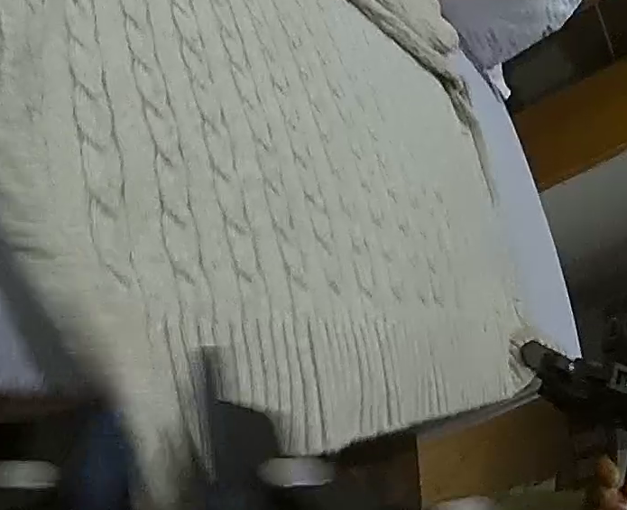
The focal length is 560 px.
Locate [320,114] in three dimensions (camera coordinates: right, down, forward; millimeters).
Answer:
(5, -64, 250)

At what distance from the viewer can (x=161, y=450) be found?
9.8 cm

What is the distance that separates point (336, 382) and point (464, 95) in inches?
16.07

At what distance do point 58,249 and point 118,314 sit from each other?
1.9 centimetres

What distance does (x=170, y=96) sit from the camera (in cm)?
16.4

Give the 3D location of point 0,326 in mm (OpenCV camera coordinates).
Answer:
(-60, 15, 95)

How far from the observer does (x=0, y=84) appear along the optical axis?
0.107 m

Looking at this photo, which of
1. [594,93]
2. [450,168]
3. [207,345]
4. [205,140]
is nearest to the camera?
[207,345]

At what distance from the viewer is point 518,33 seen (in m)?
0.728

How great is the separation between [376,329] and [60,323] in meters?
0.139

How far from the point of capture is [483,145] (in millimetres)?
506

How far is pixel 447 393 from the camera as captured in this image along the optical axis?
0.842ft

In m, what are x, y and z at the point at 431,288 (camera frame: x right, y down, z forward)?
(0.062, 0.017, 0.284)

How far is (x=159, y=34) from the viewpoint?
6.73 inches

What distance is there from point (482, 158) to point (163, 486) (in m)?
0.467

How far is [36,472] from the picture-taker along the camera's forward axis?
0.072 metres

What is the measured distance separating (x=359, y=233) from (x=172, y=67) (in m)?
0.105

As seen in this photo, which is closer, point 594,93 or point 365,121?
point 365,121

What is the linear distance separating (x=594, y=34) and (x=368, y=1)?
1759mm

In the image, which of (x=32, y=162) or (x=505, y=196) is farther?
(x=505, y=196)

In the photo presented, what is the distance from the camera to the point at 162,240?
0.139 metres

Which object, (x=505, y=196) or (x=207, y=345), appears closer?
(x=207, y=345)

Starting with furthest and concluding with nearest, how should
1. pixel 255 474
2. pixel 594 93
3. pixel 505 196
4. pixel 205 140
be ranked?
pixel 594 93, pixel 505 196, pixel 205 140, pixel 255 474
